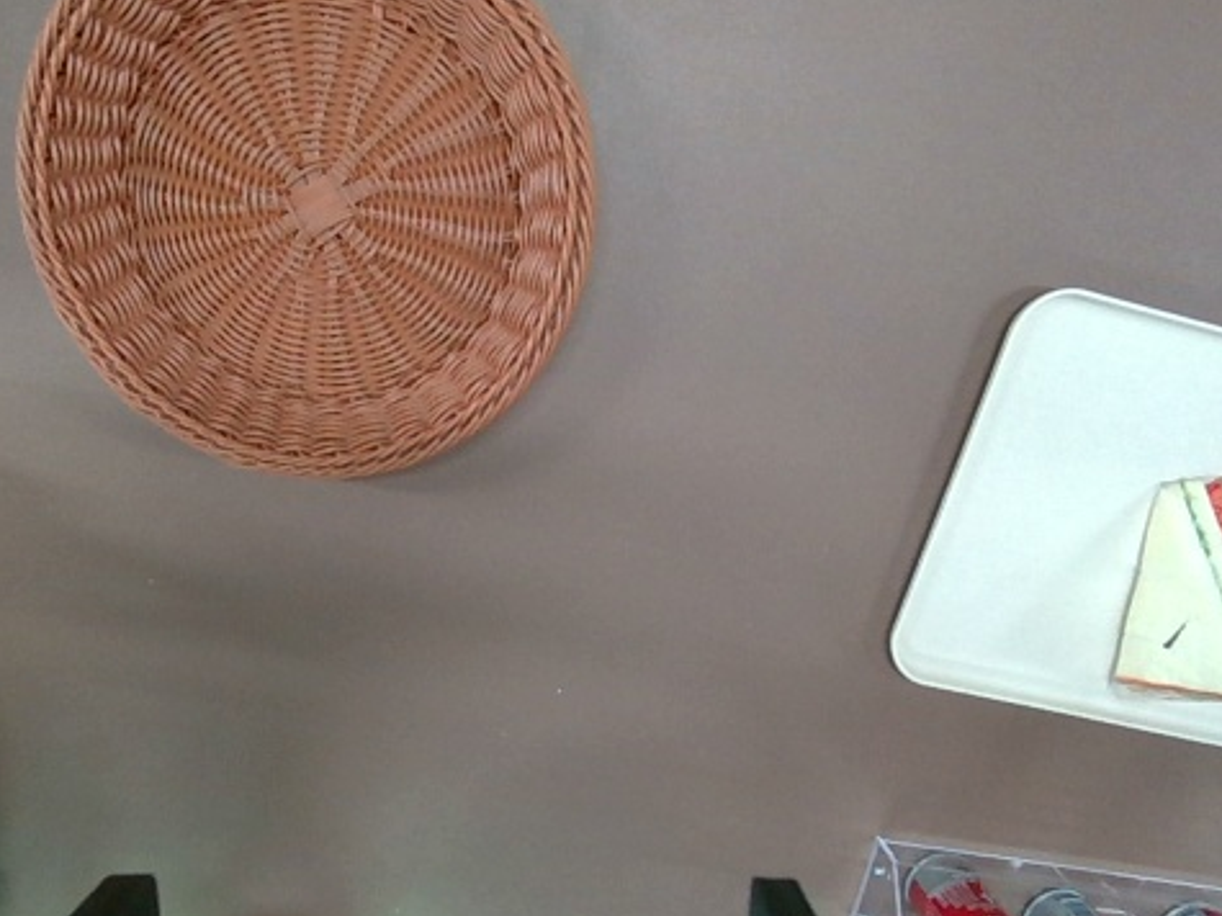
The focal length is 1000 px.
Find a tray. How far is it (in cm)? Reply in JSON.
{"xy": [1115, 397], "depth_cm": 61.4}
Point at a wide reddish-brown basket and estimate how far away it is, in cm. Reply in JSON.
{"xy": [304, 178], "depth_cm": 54.9}
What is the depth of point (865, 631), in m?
0.667
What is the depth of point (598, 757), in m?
0.693
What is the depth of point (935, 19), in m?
0.541
